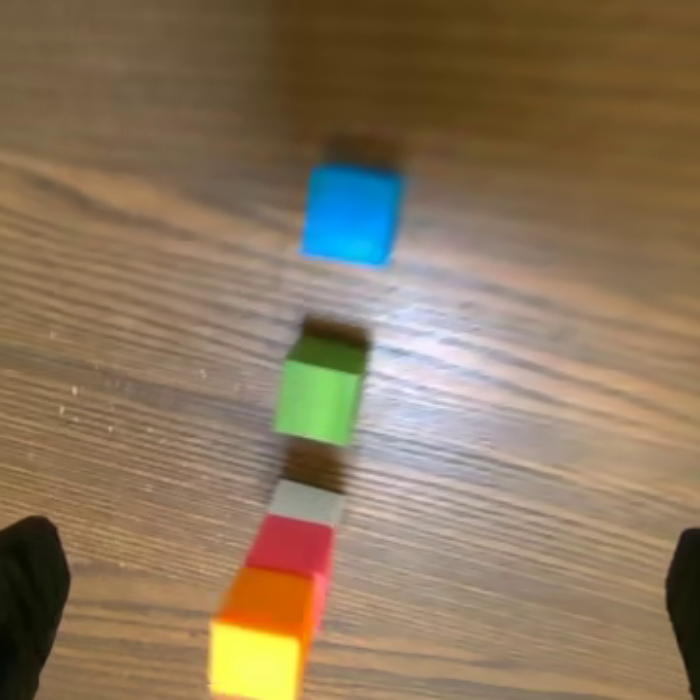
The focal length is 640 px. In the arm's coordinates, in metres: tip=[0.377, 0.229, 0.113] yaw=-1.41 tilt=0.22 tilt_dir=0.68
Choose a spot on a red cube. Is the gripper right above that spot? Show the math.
Red cube: pixel (292, 547)
Where the gripper would land: (411, 331)
Error right in the picture ≈ -0.034 m
Error up in the picture ≈ -0.065 m
Picture right, in the arm's axes = (cos(yaw), sin(yaw)) = (cos(-1.41), sin(-1.41)) = (0.160, -0.987)
Picture up, in the arm's axes = (-sin(yaw), cos(yaw)) = (0.987, 0.160)
Move = error right × picture right + error up × picture up = -0.034 × (0.160, -0.987) + (-0.065) × (0.987, 0.160) = (-0.070, 0.023) m
New position = tip + move = (0.377, 0.229) + (-0.070, 0.023) = (0.307, 0.252) m
Length of the move = √((-0.070)² + 0.023²) = 0.074 m
Lined up (within 0.02 m)? 0.074 ≥ 0.02, so no
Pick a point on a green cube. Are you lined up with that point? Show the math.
Green cube: pixel (319, 387)
Where the gripper would land: (411, 331)
Error right in the picture ≈ -0.028 m
Error up in the picture ≈ -0.014 m
Picture right, in the arm's axes = (cos(yaw), sin(yaw)) = (cos(-1.41), sin(-1.41)) = (0.160, -0.987)
Picture up, in the arm's axes = (-sin(yaw), cos(yaw)) = (0.987, 0.160)
Move = error right × picture right + error up × picture up = -0.028 × (0.160, -0.987) + (-0.014) × (0.987, 0.160) = (-0.018, 0.025) m
New position = tip + move = (0.377, 0.229) + (-0.018, 0.025) = (0.359, 0.254) m
Length of the move = √((-0.018)² + 0.025²) = 0.031 m
Lined up (within 0.02 m)? 0.031 ≥ 0.02, so no
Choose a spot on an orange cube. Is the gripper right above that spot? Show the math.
Orange cube: pixel (265, 632)
Where the gripper would land: (411, 331)
Error right in the picture ≈ -0.035 m
Error up in the picture ≈ -0.072 m
Picture right, in the arm's axes = (cos(yaw), sin(yaw)) = (cos(-1.41), sin(-1.41)) = (0.160, -0.987)
Picture up, in the arm's axes = (-sin(yaw), cos(yaw)) = (0.987, 0.160)
Move = error right × picture right + error up × picture up = -0.035 × (0.160, -0.987) + (-0.072) × (0.987, 0.160) = (-0.077, 0.023) m
New position = tip + move = (0.377, 0.229) + (-0.077, 0.023) = (0.300, 0.252) m
Length of the move = √((-0.077)² + 0.023²) = 0.080 m
Lined up (within 0.02 m)? 0.080 ≥ 0.02, so no
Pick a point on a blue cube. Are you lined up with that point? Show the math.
Blue cube: pixel (350, 212)
Where the gripper would land: (411, 331)
Error right in the picture ≈ -0.018 m
Error up in the picture ≈ 0.042 m
Picture right, in the arm's axes = (cos(yaw), sin(yaw)) = (cos(-1.41), sin(-1.41)) = (0.160, -0.987)
Picture up, in the arm's axes = (-sin(yaw), cos(yaw)) = (0.987, 0.160)
Move = error right × picture right + error up × picture up = -0.018 × (0.160, -0.987) + 0.042 × (0.987, 0.160) = (0.039, 0.024) m
New position = tip + move = (0.377, 0.229) + (0.039, 0.024) = (0.416, 0.253) m
Length of the move = √(0.039² + 0.024²) = 0.046 m
Lined up (within 0.02 m)? 0.046 ≥ 0.02, so no
